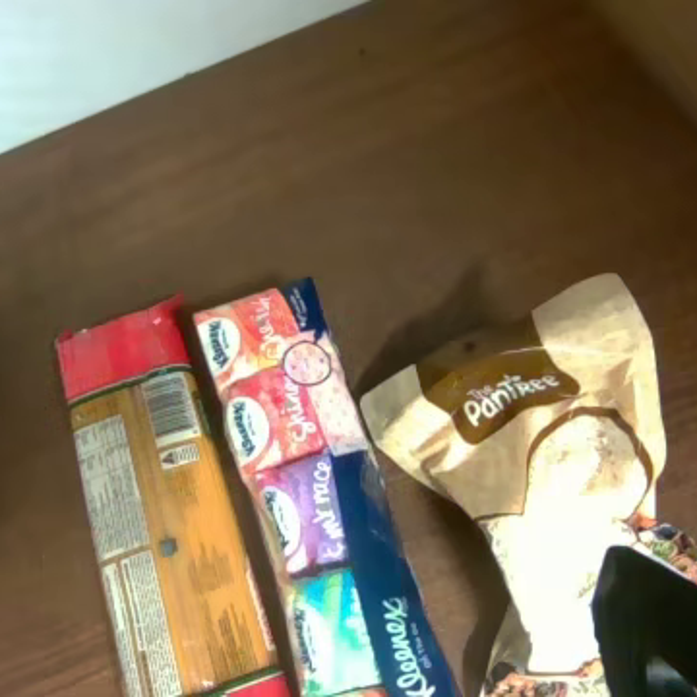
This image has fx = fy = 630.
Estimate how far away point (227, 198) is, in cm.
47.5
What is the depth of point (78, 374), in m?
0.40
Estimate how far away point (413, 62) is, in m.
0.50
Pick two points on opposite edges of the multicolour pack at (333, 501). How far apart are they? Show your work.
Physical span ≈ 6.3 cm
Edge pixels: (263, 525), (383, 485)
Span in the image = √((383 − 263)² + (525 − 485)²) = 126 px
